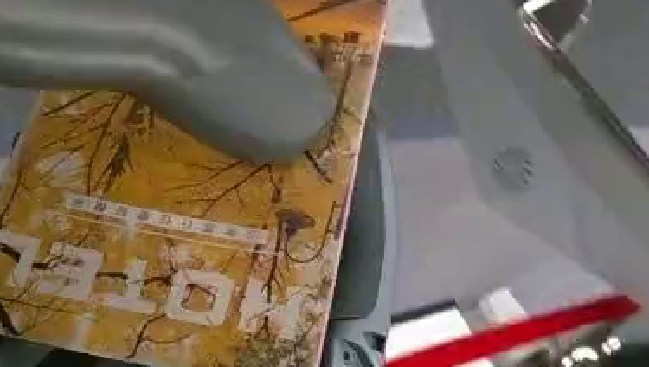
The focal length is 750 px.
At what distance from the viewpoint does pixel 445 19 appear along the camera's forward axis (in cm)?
156.1

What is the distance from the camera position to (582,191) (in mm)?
1351

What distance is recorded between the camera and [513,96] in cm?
144.7

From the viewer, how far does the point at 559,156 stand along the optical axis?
1382 mm
